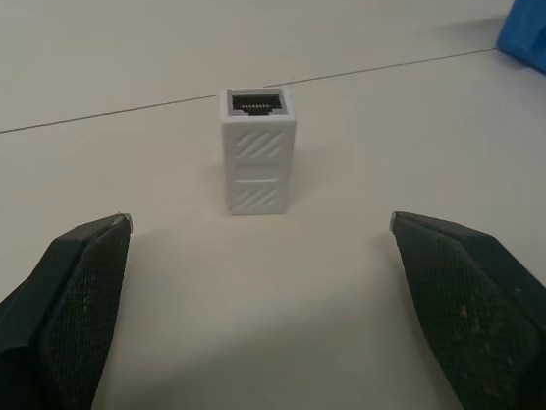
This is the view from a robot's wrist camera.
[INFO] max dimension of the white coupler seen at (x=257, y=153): 38 millimeters
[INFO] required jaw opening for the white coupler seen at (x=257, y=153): 19 millimeters
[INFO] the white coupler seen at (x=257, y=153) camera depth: 105 millimeters
